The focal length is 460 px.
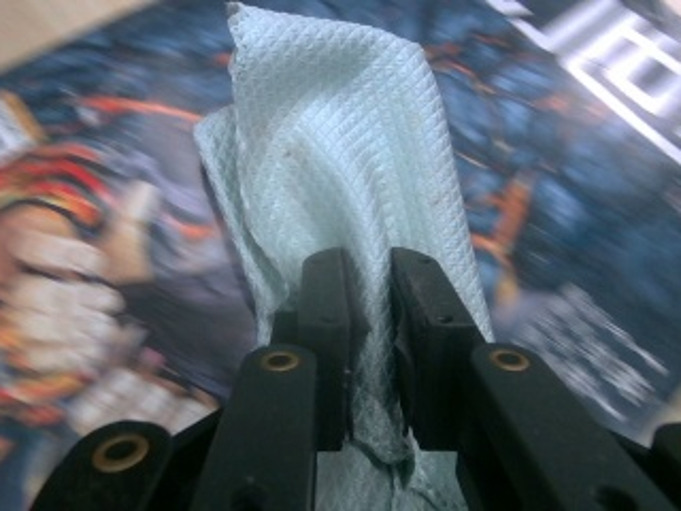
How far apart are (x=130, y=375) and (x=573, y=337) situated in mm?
109

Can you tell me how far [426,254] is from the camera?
0.10 metres

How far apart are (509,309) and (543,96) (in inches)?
2.89

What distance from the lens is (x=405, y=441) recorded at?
0.283ft

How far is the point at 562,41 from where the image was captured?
0.523 ft

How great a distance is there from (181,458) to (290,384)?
1.7 cm

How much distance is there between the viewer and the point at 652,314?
126 millimetres

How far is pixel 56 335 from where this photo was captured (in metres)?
0.10

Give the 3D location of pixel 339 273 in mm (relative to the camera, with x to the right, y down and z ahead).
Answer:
(0, 3, 85)

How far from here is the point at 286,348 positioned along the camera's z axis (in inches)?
2.71

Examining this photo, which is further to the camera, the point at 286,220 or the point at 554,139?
the point at 554,139

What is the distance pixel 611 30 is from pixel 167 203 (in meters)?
0.16

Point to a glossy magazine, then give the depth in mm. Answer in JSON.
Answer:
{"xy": [605, 182], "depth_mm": 140}

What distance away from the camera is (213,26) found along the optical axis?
14.1 cm

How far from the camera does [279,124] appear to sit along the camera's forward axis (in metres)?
0.10

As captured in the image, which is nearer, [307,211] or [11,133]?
[307,211]

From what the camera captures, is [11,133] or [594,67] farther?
[594,67]

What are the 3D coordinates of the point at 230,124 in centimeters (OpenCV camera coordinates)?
(-2.5, -3.0, 10.4)
